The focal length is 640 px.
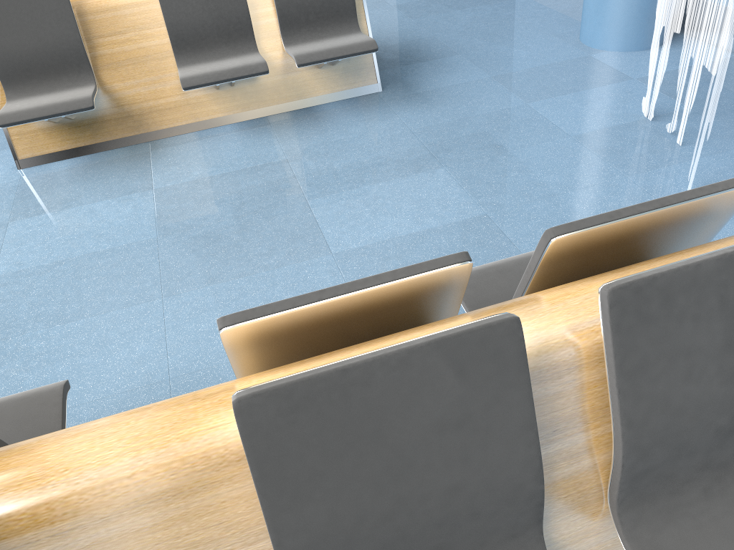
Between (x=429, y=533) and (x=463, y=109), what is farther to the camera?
(x=463, y=109)

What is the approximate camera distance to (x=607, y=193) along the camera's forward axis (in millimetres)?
2953

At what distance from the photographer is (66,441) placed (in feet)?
3.54

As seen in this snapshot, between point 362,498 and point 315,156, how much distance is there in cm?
269

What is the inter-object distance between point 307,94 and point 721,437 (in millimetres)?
3349

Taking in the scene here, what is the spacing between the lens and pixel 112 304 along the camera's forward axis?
265 centimetres

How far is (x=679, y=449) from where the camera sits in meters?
1.22

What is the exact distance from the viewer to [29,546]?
3.33 ft

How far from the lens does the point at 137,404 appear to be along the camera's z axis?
2.19 meters

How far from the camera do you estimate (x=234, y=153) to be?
3.65 meters

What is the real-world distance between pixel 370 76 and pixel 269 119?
72 cm

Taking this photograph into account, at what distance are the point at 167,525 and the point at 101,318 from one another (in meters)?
1.71

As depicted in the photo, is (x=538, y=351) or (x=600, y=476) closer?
(x=538, y=351)

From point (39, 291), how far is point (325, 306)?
2.11 metres

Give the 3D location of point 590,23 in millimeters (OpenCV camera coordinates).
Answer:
(1535, -1726, 4355)

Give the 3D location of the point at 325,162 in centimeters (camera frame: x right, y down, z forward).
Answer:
(-22, -61, 346)

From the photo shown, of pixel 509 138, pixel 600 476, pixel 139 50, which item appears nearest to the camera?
pixel 600 476

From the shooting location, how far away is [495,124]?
11.9 feet

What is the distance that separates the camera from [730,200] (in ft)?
4.40

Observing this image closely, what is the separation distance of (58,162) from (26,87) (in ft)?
1.46

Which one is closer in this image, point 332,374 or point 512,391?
point 332,374

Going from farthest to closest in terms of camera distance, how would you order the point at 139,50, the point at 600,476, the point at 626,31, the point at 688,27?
the point at 626,31, the point at 139,50, the point at 688,27, the point at 600,476

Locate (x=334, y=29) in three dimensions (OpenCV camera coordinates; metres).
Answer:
(-0.20, -1.53, 3.95)
